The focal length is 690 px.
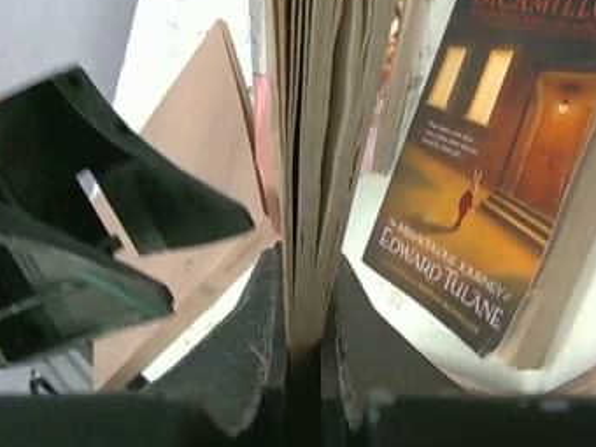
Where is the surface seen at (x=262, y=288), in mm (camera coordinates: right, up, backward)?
(-6, -11, -121)

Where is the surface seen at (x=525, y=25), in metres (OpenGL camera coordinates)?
(0.116, 0.101, -0.341)

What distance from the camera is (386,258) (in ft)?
1.333

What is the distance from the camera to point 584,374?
0.984ft

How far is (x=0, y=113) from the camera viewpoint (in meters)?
0.309

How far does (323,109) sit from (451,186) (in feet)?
0.948

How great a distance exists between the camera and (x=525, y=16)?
1.121ft

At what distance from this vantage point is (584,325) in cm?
32.3

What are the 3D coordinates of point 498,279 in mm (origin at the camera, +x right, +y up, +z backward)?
(96, -27, -329)

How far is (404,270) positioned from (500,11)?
0.501ft

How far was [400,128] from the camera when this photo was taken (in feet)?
1.394

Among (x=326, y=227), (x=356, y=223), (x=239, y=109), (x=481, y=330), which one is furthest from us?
(x=239, y=109)

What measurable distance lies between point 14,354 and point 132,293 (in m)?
0.062

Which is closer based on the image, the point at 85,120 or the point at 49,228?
the point at 49,228

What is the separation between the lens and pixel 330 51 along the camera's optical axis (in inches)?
3.54

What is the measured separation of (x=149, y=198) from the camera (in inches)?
12.84

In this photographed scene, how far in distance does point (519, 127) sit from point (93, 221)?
0.218m

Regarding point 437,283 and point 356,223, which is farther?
point 356,223

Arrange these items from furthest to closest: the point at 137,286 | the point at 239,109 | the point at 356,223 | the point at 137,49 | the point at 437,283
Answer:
the point at 137,49 → the point at 239,109 → the point at 356,223 → the point at 437,283 → the point at 137,286

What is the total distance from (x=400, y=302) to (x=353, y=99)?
1.086 ft

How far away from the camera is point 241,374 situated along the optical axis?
0.085 metres

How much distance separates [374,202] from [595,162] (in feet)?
0.535

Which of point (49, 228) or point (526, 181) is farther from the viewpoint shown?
point (526, 181)
